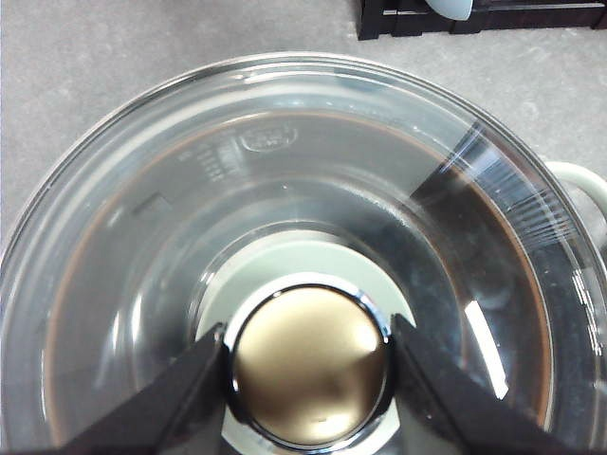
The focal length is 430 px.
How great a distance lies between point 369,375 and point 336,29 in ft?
1.004

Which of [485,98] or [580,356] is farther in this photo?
[485,98]

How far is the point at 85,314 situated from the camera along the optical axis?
18.0 centimetres

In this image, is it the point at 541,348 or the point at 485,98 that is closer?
the point at 541,348

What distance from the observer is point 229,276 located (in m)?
0.126

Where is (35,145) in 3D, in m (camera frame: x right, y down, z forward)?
(-0.206, -0.060, 0.318)

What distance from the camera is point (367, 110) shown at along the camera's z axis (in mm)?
190

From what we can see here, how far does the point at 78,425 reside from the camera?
17.3 centimetres

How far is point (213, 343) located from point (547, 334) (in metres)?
0.146

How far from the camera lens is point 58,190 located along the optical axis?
0.171 meters

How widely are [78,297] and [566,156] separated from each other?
0.335 metres

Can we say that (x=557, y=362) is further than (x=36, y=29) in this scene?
No

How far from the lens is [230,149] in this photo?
18.8 cm

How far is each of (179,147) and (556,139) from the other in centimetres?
28.5

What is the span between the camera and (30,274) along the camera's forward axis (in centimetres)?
16.9

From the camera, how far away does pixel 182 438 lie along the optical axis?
0.246 ft

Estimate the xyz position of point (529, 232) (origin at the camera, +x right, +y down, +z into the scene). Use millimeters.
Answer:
(91, 3, 184)

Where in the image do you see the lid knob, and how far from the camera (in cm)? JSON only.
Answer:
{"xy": [309, 364], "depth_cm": 10.3}
